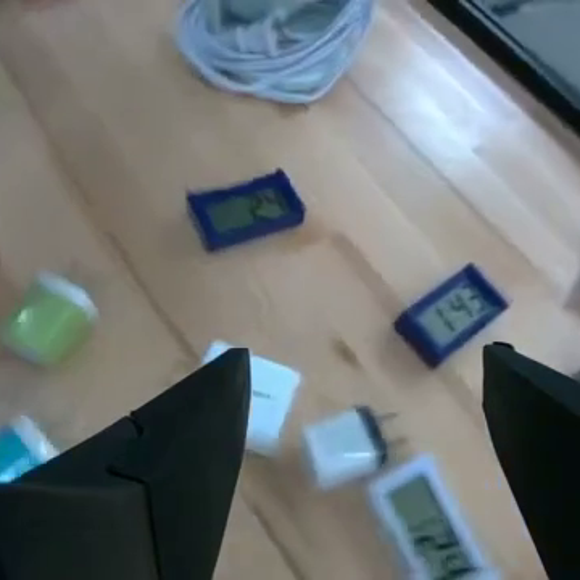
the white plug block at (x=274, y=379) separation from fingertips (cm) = 14
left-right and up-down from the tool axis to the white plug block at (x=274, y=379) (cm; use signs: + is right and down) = -4, 7
